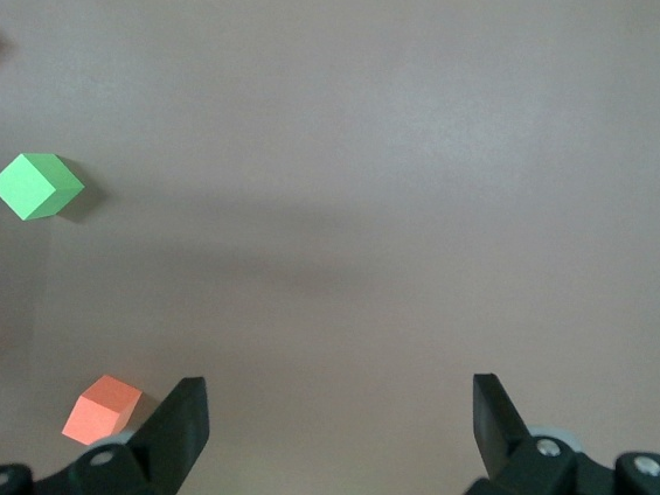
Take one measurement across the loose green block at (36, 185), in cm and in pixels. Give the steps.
True span ~ 8.9 cm
Endpoints: (13, 210), (62, 160)
Span in pixels = sqrt((62 - 13)**2 + (210 - 160)**2) = 70 px
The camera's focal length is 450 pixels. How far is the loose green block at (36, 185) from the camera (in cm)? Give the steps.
Distance = focal length * true span / span in pixels = 450 * 8.9 / 70 = 57.2 cm
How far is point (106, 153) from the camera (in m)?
0.622
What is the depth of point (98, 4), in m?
0.596
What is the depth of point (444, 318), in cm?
65.0
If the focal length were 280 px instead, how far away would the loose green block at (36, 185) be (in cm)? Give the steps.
Distance = focal length * true span / span in pixels = 280 * 8.9 / 70 = 35.6 cm
